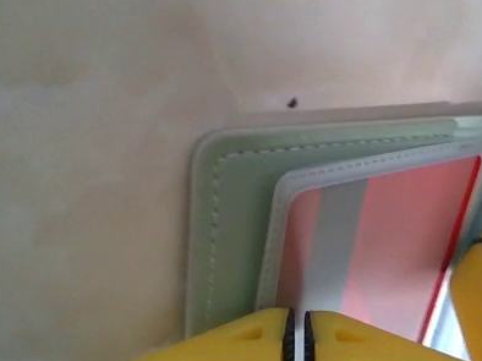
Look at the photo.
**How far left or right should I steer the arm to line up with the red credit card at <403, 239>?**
23 mm right, more or less.

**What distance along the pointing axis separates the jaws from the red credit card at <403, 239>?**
Estimated 21 mm.

